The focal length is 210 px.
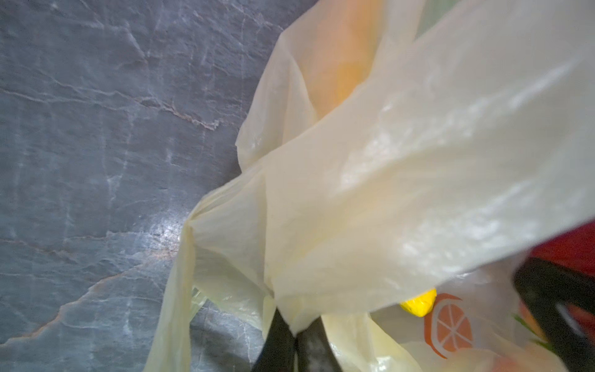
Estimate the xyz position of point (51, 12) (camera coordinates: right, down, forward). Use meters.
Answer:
(-0.102, -0.064, 0.086)

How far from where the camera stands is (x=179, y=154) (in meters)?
0.104

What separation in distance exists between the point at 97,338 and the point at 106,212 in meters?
0.060

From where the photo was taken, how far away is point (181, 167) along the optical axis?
10.5 centimetres

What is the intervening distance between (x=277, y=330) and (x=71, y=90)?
12.5 centimetres

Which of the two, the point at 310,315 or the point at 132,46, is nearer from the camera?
the point at 310,315

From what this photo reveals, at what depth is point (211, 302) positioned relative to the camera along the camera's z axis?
0.117 meters

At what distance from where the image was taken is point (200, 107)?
0.104m

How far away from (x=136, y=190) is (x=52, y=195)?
0.032 m

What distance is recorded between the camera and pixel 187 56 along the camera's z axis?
0.328 ft

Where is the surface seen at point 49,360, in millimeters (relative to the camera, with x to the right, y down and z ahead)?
(-117, 81, 99)

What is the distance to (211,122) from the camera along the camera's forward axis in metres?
0.106

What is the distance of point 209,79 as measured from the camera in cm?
10.4

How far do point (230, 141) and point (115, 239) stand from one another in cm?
7.0

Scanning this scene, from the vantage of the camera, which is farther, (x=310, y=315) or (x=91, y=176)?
(x=91, y=176)

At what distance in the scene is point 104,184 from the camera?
0.319 ft
